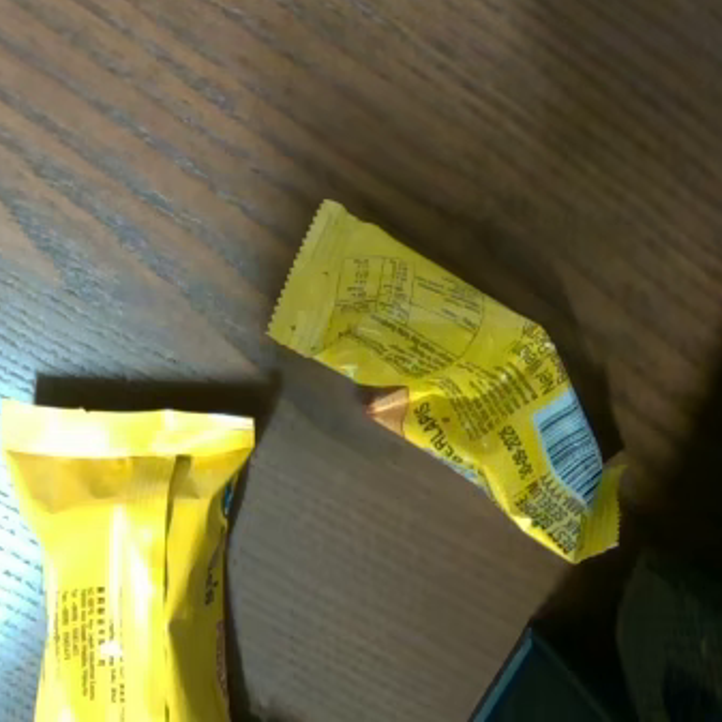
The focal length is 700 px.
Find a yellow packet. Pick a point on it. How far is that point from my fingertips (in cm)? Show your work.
Where the fingertips would meet: at (291, 583), depth ≈ 9.5 cm
Yellow packet: at (382, 316), depth ≈ 16.0 cm
Ahead = object depth - fingertip depth = 16.0 - 9.5 = 6.5 cm
Right of the fingertips ≈ 2.0 cm
Down from the fingertips ≈ -3.9 cm
Straight-line distance = √(ahead² + right² + down²) = √(6.5² + 2.0² + (-3.9)²) = 7.8 cm
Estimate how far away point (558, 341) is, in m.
0.20
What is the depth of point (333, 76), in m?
0.19
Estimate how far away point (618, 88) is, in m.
0.20
